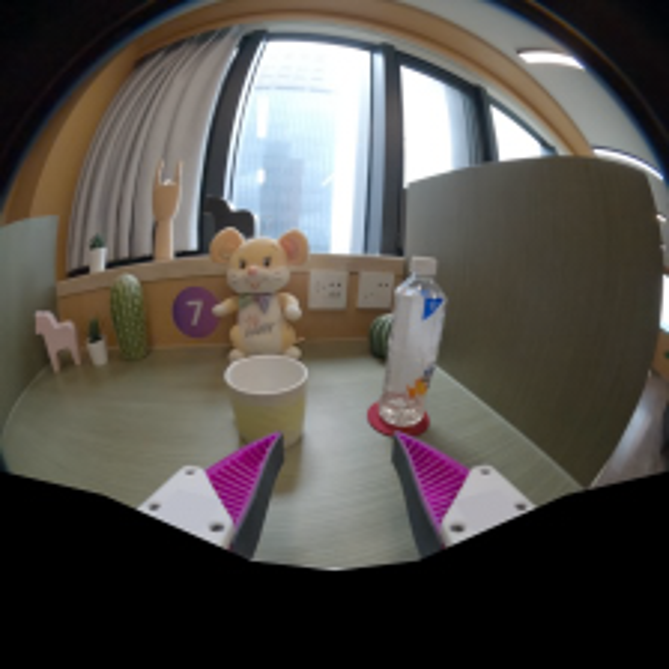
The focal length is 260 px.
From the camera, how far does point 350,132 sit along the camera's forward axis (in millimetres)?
1029

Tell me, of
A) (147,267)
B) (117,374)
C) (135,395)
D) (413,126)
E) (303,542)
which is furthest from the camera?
(413,126)

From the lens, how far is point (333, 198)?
113.3 centimetres

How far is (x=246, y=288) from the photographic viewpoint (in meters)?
0.454

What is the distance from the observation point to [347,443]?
0.298 meters

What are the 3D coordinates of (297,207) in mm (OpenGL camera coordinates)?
(-175, 579, -1096)

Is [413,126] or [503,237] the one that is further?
[413,126]

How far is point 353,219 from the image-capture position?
1.198 m

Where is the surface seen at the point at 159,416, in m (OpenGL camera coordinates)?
(-0.254, -0.120, -0.300)

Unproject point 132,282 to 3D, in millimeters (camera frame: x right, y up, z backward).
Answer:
(-418, 106, -409)

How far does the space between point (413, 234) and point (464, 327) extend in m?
0.256

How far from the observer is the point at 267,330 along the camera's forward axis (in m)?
0.478

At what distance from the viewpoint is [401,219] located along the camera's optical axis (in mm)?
1106

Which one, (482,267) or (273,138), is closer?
(482,267)

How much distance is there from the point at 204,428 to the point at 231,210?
48.3 cm

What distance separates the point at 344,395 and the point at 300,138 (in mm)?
1180

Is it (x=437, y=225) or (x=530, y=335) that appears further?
(x=437, y=225)

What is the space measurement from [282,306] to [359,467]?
13.27 inches

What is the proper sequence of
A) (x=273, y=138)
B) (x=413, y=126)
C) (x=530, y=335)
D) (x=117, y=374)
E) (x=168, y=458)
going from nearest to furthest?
(x=168, y=458) < (x=530, y=335) < (x=117, y=374) < (x=273, y=138) < (x=413, y=126)

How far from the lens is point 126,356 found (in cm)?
43.1

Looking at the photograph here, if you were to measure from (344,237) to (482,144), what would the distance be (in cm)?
114.9

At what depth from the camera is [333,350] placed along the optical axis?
566mm

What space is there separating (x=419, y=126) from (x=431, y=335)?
1.403 m
